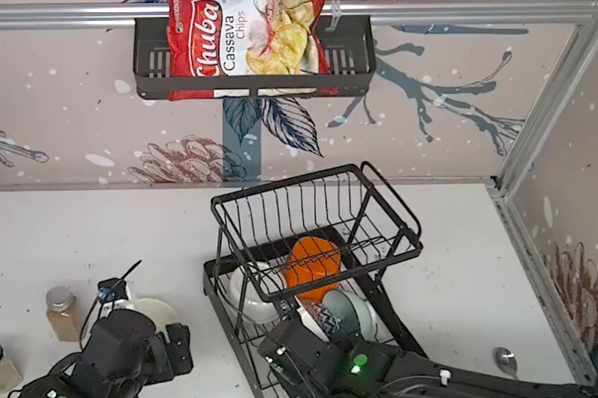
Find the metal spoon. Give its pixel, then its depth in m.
(506, 359), 0.945 m
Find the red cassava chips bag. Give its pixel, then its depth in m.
(210, 30), 0.878 m
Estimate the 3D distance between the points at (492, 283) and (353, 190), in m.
0.383
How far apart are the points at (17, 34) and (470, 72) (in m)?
0.869
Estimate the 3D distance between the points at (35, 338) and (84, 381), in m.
0.445
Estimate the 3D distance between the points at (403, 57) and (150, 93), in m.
0.492
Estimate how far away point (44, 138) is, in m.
1.188
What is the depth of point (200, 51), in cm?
88.4
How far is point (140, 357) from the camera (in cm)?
61.6
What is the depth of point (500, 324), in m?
1.018
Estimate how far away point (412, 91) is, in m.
1.107
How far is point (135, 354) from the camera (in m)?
0.595
